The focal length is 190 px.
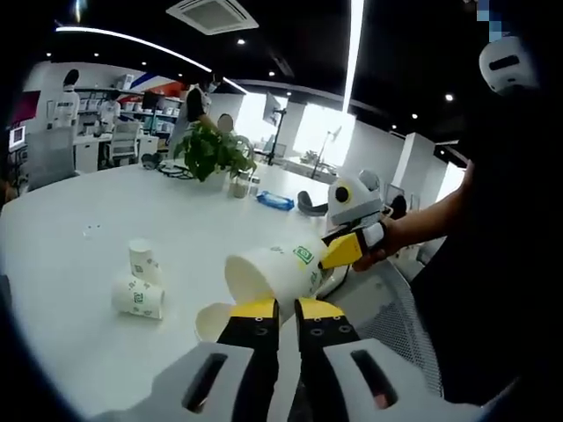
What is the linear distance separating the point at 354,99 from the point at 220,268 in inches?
201.20

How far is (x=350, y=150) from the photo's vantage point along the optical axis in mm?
5142

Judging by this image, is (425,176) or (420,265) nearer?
(420,265)

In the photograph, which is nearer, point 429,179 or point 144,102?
point 144,102

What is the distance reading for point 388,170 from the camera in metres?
4.926

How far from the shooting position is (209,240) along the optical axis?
19.09 inches

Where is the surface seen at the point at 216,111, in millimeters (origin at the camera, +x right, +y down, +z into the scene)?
(-2488, -3591, 5715)

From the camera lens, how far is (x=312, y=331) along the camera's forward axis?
0.068m

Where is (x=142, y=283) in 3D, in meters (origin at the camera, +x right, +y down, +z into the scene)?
(-0.226, 0.115, 0.213)

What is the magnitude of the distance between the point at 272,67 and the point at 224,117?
120.82 inches

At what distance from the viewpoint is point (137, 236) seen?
376mm

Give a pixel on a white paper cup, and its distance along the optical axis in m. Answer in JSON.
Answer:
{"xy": [272, 269], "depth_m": 0.117}

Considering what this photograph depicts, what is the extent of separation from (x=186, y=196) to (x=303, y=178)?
4.408 feet

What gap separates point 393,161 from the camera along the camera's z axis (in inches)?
190.69

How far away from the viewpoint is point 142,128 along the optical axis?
9.244ft

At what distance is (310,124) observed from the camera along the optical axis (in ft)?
17.434

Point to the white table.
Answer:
[70,256]

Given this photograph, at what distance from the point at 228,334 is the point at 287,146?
5.774m
